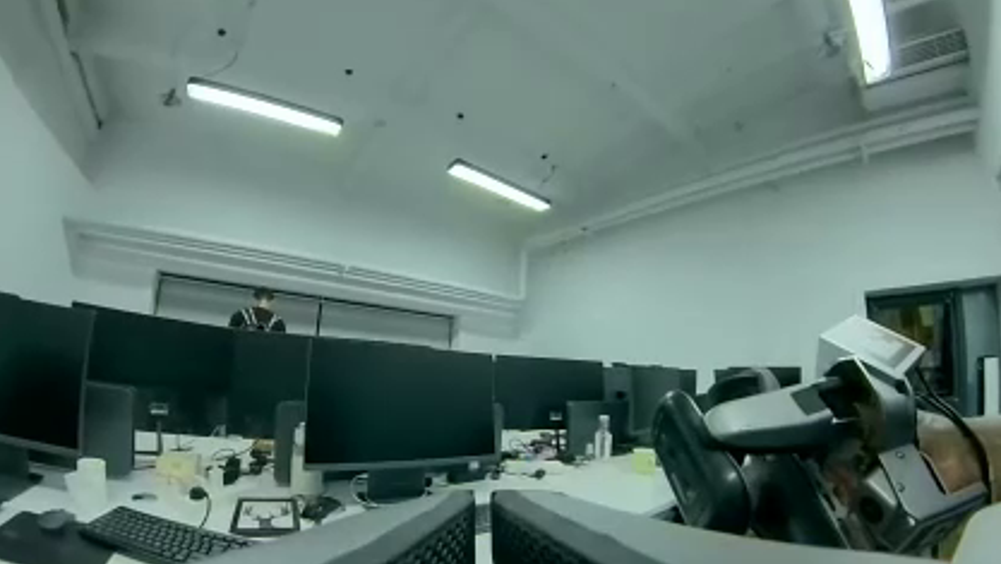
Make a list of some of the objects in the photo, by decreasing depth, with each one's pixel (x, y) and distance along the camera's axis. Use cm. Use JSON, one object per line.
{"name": "fluorescent ceiling light", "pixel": [202, 92], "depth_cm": 197.6}
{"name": "black computer monitor", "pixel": [531, 392], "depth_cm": 183.0}
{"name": "black computer monitor", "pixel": [649, 387], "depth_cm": 174.8}
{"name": "black computer monitor", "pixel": [270, 370], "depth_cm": 113.6}
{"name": "black computer monitor", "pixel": [181, 373], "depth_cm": 101.4}
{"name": "black computer monitor", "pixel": [368, 406], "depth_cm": 88.6}
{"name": "white bottle", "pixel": [303, 483], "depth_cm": 87.3}

